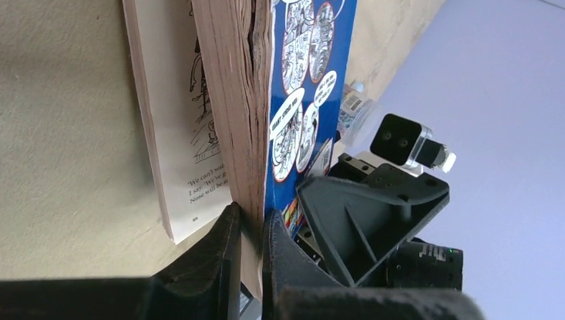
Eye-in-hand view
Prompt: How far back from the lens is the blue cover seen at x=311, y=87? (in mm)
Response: 148 mm from the camera.

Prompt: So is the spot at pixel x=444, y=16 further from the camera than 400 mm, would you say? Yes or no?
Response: Yes

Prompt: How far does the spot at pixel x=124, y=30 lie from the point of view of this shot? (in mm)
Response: Roughly 131 mm from the viewpoint.

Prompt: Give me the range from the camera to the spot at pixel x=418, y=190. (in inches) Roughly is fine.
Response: Close to 9 in.

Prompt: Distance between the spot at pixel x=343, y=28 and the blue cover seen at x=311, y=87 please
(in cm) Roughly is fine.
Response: roughly 4 cm

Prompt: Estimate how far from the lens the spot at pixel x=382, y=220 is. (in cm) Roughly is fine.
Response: 23 cm or so.

